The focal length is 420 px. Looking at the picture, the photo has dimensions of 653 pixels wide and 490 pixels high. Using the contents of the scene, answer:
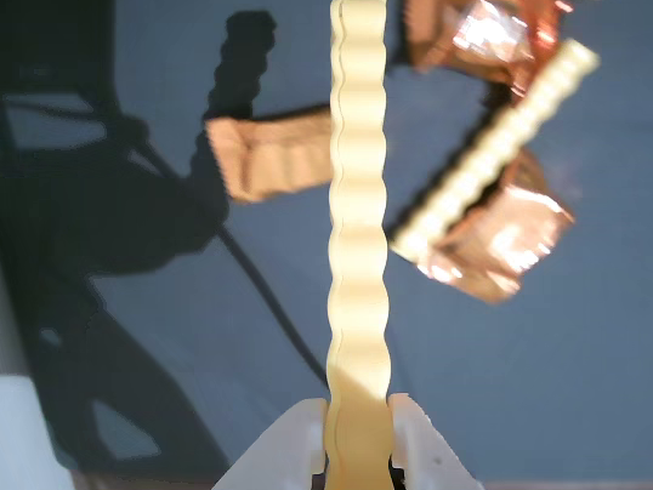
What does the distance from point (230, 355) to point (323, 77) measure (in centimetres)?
15.8

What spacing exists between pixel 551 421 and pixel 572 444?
2.1cm

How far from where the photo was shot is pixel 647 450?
25.4cm

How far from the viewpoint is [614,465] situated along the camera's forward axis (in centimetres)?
25.5

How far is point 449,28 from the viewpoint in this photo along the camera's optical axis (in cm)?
17.8

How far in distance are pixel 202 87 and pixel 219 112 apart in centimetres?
1.4

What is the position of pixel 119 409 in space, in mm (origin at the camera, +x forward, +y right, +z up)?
(246, -124, -98)

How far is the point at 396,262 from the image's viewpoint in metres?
0.23

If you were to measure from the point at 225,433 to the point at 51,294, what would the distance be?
12.8 cm

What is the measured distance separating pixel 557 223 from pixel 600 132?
5.6 cm

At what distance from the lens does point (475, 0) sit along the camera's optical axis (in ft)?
0.56

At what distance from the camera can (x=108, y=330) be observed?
9.26 inches

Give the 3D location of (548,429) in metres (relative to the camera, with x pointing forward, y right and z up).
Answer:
(0.250, 0.132, -0.110)

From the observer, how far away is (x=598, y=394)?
0.25m

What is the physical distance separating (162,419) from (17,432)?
0.09 meters

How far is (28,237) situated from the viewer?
223 mm

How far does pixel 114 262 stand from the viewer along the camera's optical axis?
0.745 ft

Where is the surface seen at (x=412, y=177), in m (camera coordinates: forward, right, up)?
(0.218, 0.044, 0.034)
